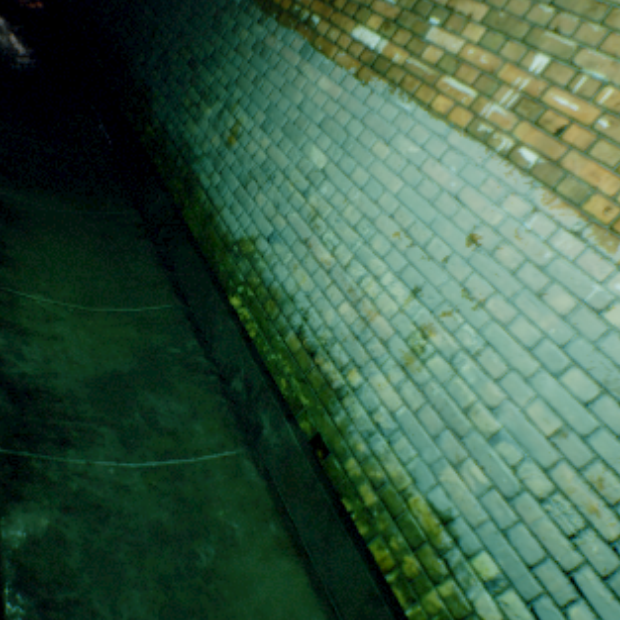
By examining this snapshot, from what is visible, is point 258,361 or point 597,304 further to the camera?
point 258,361

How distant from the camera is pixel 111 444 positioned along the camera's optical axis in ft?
10.1

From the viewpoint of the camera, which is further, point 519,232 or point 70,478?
point 519,232

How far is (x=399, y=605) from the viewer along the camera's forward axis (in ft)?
9.22

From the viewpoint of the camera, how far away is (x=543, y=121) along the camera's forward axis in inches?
121

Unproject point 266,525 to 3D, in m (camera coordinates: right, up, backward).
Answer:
(-0.23, -1.03, -3.05)

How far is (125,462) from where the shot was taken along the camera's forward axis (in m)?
3.04

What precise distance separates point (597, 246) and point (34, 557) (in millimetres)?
2535

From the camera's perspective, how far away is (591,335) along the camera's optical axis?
8.77 ft

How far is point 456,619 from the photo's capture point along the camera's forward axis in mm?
2659

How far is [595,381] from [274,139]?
268cm

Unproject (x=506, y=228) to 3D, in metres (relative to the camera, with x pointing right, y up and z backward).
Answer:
(0.85, 0.37, -3.05)

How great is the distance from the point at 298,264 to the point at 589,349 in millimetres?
1719

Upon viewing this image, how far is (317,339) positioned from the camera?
3.59 m

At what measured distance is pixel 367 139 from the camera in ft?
12.5

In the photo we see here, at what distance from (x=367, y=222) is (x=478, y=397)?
1194mm

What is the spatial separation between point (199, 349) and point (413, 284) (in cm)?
139

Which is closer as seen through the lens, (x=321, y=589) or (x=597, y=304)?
(x=597, y=304)

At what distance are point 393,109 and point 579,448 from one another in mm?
2097

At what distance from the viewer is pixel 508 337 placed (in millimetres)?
2887

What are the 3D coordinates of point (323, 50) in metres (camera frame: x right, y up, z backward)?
(0.06, 1.77, -4.35)

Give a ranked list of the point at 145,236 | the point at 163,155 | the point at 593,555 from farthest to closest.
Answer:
1. the point at 163,155
2. the point at 145,236
3. the point at 593,555

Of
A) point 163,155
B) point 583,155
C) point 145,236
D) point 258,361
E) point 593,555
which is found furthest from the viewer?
point 163,155
